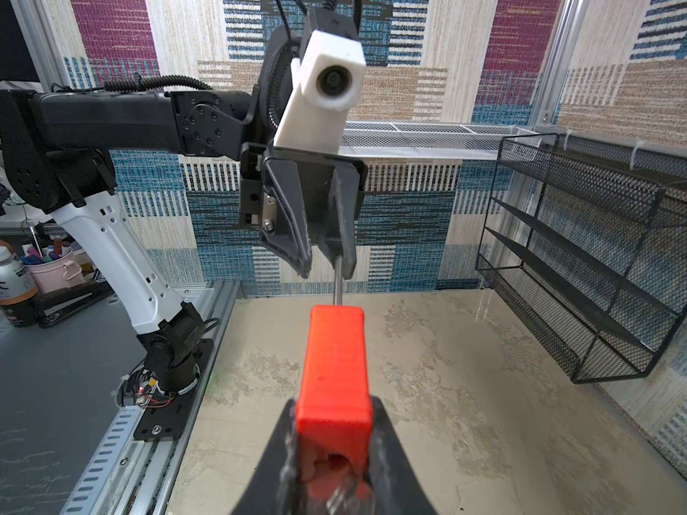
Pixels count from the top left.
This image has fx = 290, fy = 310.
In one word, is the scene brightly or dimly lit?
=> Brightly
Can you estimate how far the point at (x=633, y=492) is from the spot located at (x=335, y=370) in centimeters? A rough figure will do. Format: JSON
=> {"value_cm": 58}
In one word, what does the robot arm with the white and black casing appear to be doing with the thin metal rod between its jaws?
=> Holding
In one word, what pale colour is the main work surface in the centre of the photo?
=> Beige
in the picture how much farther away the point at (x=543, y=404) is than the spot located at (x=335, y=370)
Report lengths in centimeters. A rough figure will do. Format: JSON
=> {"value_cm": 44}
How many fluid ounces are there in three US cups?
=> There are 24 US fluid ounces in three US cups.
How far does the point at (x=443, y=42) lie from the point of view of this shot in centimeters? A rough figure will do. Format: JSON
=> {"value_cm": 61}
Which of the two, the point at (x=272, y=305) or the point at (x=633, y=492), is further from the camera? Format: JSON
=> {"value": "point at (x=272, y=305)"}
